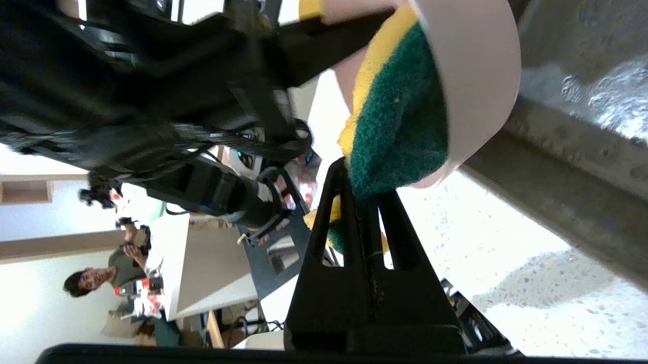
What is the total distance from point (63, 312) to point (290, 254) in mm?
3856

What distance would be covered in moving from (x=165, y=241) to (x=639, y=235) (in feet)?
5.677

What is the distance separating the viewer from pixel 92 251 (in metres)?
3.367

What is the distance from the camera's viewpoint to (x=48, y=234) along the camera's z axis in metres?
3.448

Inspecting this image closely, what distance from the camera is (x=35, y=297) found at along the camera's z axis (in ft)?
10.133

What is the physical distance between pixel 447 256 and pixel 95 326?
166.21 inches

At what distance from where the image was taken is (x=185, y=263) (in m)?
1.669

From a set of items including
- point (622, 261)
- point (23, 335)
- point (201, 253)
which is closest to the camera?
point (622, 261)

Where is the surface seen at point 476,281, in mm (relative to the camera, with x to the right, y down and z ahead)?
(137, 88, 291)

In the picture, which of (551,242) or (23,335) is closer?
(551,242)

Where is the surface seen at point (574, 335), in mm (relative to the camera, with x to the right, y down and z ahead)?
(180, 109, 229)

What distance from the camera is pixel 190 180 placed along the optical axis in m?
0.443

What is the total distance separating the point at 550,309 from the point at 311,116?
15.25 inches

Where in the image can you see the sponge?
[397, 127]

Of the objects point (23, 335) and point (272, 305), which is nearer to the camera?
point (272, 305)

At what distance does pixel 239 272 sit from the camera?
194.7cm

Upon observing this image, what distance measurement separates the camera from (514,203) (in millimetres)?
264

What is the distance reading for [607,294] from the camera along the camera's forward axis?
0.213 meters
